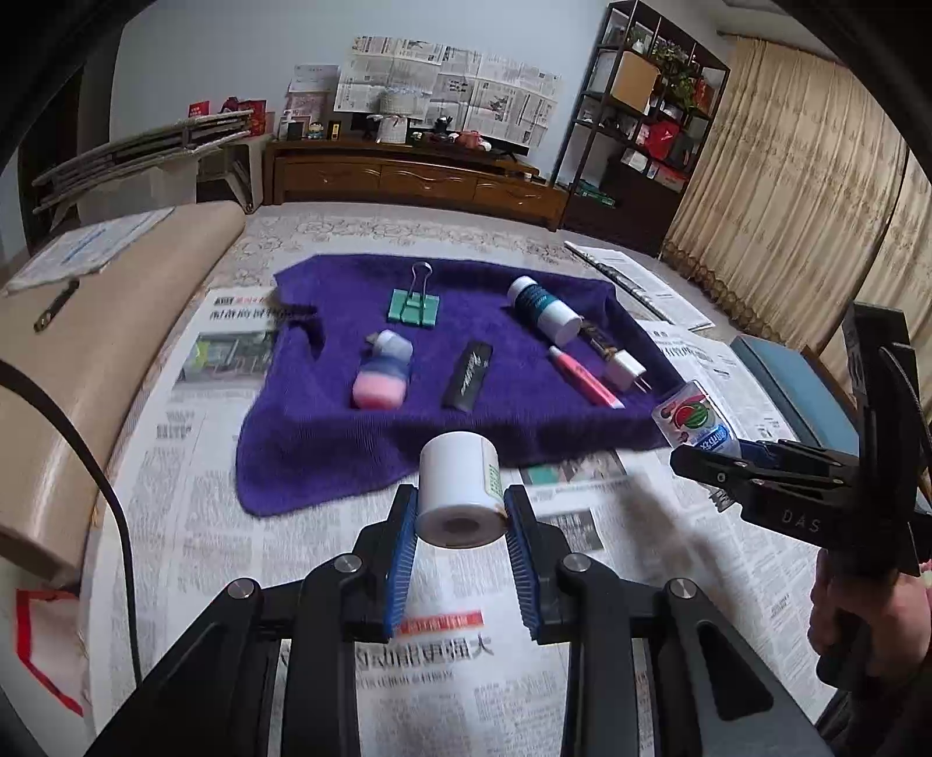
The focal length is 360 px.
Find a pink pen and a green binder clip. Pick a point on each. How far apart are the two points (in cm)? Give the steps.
Pink pen: pixel (590, 387), depth ≈ 28.1 cm
Green binder clip: pixel (412, 308), depth ≈ 29.9 cm
Offset across the image ≈ 16.3 cm
Depth offset = 29.9 − 28.1 = 1.8 cm
Straight-line distance = √(offset across the image² + depth offset²) = √(16.3² + 1.8²) = 16.4 cm
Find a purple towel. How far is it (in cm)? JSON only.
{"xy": [309, 448], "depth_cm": 17.3}
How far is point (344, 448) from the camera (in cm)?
17.9
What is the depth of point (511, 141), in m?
1.735
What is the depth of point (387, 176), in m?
1.678
